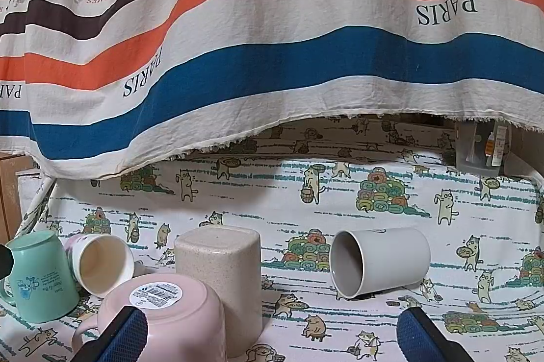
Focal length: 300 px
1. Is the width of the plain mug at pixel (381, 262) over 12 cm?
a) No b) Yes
a) No
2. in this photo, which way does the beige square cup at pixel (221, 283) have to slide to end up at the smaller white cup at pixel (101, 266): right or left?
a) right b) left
b) left
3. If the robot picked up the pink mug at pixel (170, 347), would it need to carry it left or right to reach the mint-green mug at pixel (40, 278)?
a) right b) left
b) left
